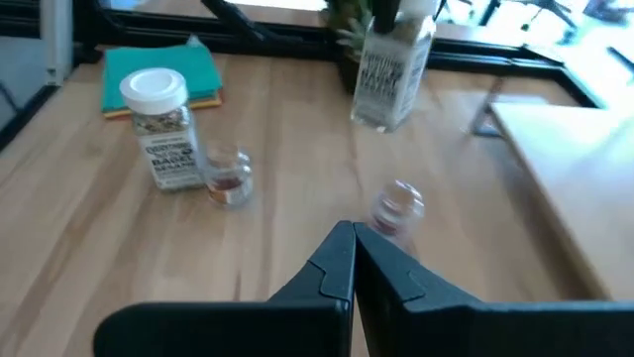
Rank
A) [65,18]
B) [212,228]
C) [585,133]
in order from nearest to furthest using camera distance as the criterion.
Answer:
[212,228] < [585,133] < [65,18]

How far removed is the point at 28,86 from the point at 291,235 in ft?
1.24

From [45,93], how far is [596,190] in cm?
61.0

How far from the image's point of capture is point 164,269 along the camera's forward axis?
0.840ft

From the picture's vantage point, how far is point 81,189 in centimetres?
29.6

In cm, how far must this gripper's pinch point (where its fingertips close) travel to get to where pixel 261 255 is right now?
18.1

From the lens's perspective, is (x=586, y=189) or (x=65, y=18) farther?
(x=65, y=18)

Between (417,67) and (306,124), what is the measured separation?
17.2 cm

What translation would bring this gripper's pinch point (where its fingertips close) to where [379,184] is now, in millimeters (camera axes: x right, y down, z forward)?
(50, -12, 229)

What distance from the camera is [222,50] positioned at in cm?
47.5

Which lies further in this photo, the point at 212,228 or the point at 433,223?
the point at 433,223

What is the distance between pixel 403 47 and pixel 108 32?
0.44m

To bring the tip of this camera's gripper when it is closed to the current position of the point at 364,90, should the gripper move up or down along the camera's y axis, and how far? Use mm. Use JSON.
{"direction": "up", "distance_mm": 92}

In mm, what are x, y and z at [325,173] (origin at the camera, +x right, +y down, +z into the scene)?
(3, -7, 342)

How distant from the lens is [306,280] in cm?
6.5

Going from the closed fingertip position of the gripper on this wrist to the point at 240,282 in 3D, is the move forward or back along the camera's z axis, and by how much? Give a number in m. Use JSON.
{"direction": "forward", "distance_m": 0.146}

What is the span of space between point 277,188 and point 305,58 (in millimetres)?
259

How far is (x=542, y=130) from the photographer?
35.8 cm

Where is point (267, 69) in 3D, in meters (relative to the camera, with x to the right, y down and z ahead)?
(-0.080, -0.158, 0.463)

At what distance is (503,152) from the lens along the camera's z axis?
15.52 inches

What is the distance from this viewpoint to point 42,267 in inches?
9.70

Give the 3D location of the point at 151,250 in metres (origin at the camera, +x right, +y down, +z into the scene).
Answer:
(-0.144, 0.059, 0.265)

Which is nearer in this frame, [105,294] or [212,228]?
[105,294]

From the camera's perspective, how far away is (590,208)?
287mm

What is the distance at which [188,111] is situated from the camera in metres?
0.26

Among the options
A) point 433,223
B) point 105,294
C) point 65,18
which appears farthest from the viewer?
point 65,18

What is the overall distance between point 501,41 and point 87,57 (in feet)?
2.18
